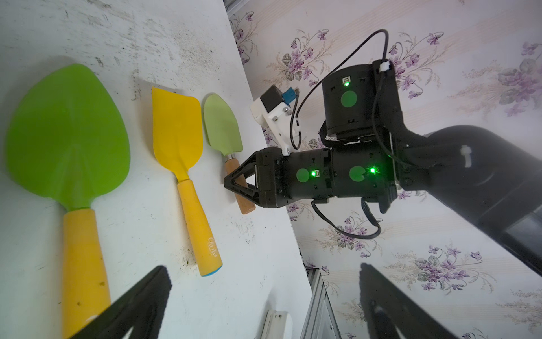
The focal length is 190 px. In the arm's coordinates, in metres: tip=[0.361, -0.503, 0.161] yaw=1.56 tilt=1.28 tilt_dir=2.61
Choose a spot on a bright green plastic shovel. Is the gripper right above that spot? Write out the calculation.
Bright green plastic shovel: pixel (67, 132)
Where the gripper would land: (121, 277)
Offset right in the image ≈ -0.075 m
Offset up in the image ≈ 0.093 m
Image right, in the arm's axes = (cos(yaw), sin(yaw)) = (cos(1.56), sin(1.56)) = (0.011, 1.000)
Image up, in the arm's axes = (-sin(yaw), cos(yaw)) = (-1.000, 0.011)
Move = offset right × image right + offset up × image up = -0.075 × (0.011, 1.000) + 0.093 × (-1.000, 0.011) = (-0.094, -0.074) m
New position = tip + move = (0.361, -0.503) + (-0.094, -0.074) = (0.267, -0.577) m
Length of the move = √((-0.094)² + (-0.074)²) = 0.120 m
Lined up (within 0.02 m)? 0.120 ≥ 0.02, so no
